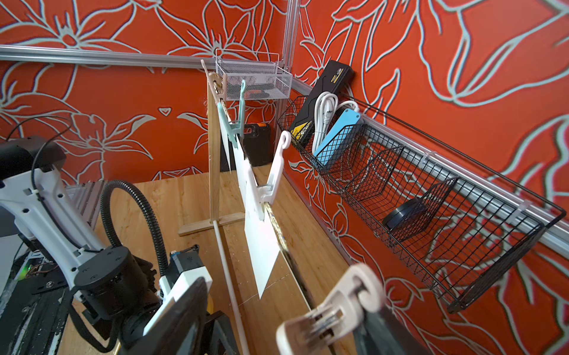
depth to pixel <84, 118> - 66 cm
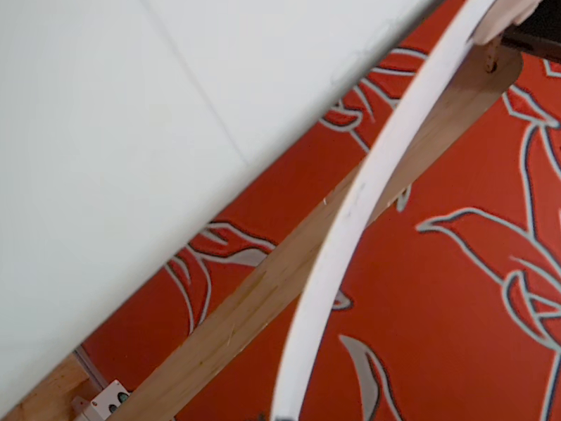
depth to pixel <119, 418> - 30 cm
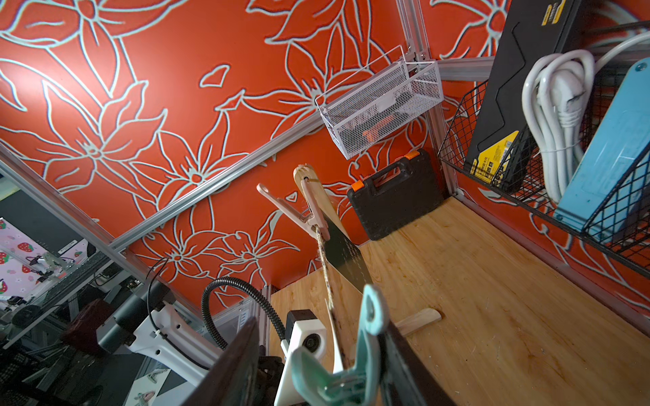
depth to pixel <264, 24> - 53 cm
